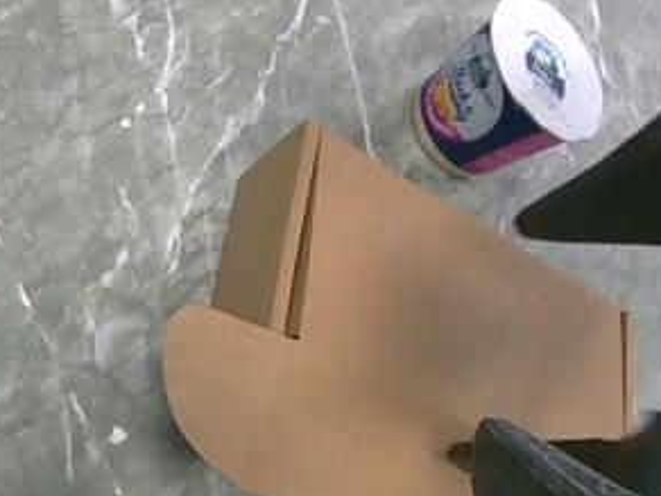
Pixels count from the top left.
Question: To get to the yogurt cup at 517,91, must the box at 372,325 move right or left in the picture?
Answer: right

Question: In image coordinates, must the box at 372,325 move up or down to reach the yogurt cup at 517,91?
Answer: up

Question: Please say whether the yogurt cup at 517,91 is too wide for gripper fingers that open to 8cm. True or false?
Answer: false

